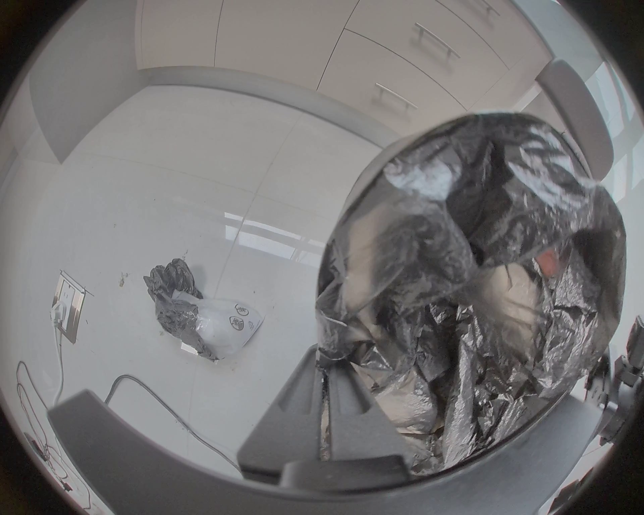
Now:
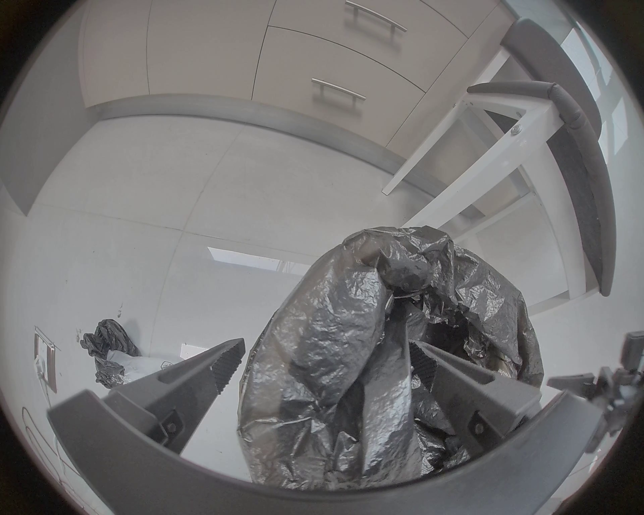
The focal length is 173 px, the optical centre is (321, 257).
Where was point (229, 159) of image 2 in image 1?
[294, 140]
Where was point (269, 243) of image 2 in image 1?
[332, 218]
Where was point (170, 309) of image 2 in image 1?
[243, 260]
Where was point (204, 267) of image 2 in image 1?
[277, 227]
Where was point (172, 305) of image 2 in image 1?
[245, 257]
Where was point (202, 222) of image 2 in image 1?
[274, 190]
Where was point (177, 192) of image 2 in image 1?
[249, 160]
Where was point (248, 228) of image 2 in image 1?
[315, 202]
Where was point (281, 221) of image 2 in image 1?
[341, 201]
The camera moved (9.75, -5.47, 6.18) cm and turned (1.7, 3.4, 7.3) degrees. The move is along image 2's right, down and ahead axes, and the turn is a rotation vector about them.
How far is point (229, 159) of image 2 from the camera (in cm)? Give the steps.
Match in image 1: (294, 140)
Lens distortion: too large to triangulate
Depth ≈ 40.1 cm
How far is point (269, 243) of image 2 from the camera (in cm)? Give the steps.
Match in image 1: (332, 218)
Lens distortion: small
Corrected for the turn = (332, 218) rotated by (-1.7, -3.4, -7.3) degrees = (317, 223)
Shift in x = 317 − 269 = 48 px
Pixels from centre = 317 − 321 = -4 px
Depth = (focal length × move right − pixels from centre × move ahead) ÷ shift = (173 × 9.75 − (-4) × 6.18) ÷ 48 = (1686.75 − (-24.72)) ÷ 48 = 1711.47 ÷ 48 = 35.7 cm
